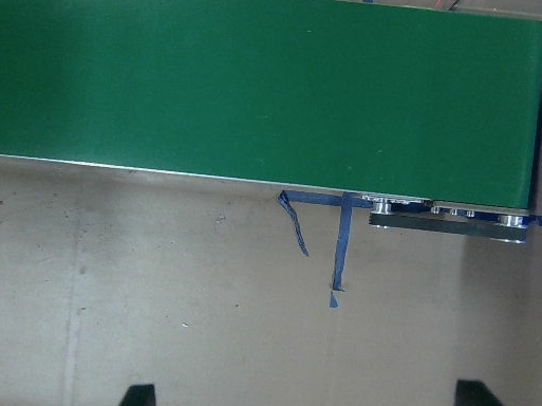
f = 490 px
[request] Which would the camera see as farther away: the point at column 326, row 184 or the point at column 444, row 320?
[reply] the point at column 444, row 320
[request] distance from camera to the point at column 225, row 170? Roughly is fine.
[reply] 39 cm
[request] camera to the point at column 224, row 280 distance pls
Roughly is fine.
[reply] 47 cm
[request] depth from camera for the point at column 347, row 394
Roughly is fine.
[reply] 47 cm
